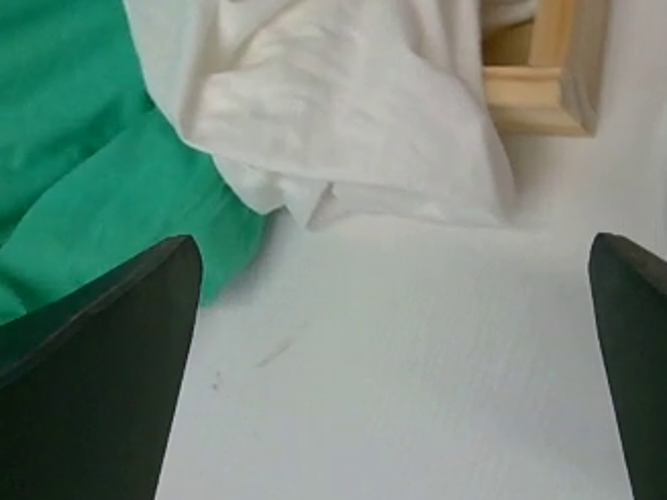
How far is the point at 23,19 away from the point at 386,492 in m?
0.275

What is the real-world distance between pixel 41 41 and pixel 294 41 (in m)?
0.126

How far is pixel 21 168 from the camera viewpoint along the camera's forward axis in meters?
0.389

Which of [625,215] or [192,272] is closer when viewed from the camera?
[192,272]

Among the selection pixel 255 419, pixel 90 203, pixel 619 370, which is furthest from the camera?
pixel 255 419

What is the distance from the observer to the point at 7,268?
0.392 metres

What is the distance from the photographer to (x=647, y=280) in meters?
0.116

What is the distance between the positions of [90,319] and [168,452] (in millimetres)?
376

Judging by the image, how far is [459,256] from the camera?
381 millimetres

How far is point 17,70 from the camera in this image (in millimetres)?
372

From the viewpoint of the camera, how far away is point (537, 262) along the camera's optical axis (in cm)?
35.9

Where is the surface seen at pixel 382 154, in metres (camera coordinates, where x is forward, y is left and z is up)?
(0.320, -0.020, 0.039)

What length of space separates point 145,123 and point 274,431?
0.557 feet

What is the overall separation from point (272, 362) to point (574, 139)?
7.69 inches

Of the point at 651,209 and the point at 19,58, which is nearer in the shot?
the point at 651,209

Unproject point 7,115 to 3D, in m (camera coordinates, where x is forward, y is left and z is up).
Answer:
(0.378, 0.151, 0.063)

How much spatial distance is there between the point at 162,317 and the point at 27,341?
35 mm

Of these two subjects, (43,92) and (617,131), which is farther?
(43,92)

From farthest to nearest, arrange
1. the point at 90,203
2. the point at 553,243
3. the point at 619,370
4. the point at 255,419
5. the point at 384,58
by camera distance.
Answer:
1. the point at 255,419
2. the point at 90,203
3. the point at 553,243
4. the point at 384,58
5. the point at 619,370

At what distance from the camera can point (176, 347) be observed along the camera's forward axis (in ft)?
0.467

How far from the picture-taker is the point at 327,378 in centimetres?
41.3

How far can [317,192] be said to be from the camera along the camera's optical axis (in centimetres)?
37.9

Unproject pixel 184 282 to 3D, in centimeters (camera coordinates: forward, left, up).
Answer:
(14.7, 2.6, -0.5)
